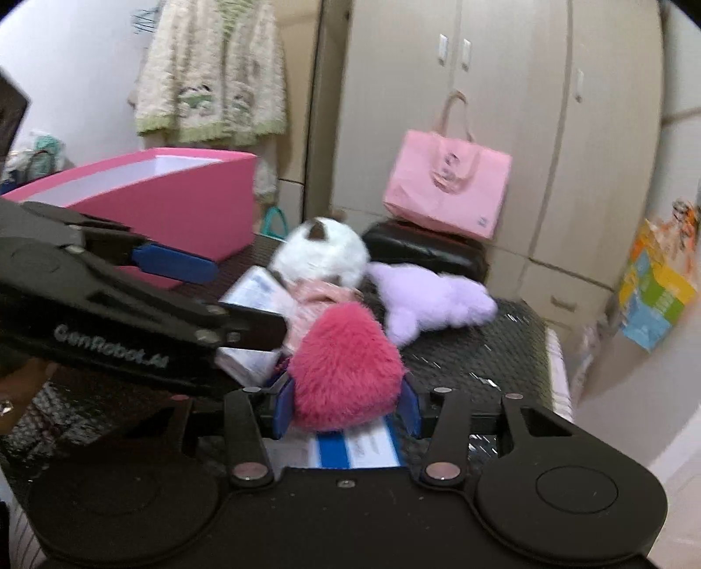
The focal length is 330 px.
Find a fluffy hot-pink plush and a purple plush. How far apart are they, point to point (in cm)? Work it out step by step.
Fluffy hot-pink plush: at (346, 370), depth ≈ 12.5 cm
Purple plush: at (419, 299), depth ≈ 25.0 cm
Offset in the image plane ≈ 6.4 cm
Depth offset = 25.0 - 12.5 = 12.5 cm
Total distance = sqrt(offset in the image plane^2 + depth offset^2) = sqrt(6.4^2 + 12.5^2) = 14.0 cm
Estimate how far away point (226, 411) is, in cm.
8.4
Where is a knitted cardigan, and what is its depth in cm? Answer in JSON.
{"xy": [213, 74], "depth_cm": 79.3}
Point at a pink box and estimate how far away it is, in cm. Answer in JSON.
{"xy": [188, 198], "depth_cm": 26.5}
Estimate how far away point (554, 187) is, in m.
0.787
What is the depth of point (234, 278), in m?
0.316
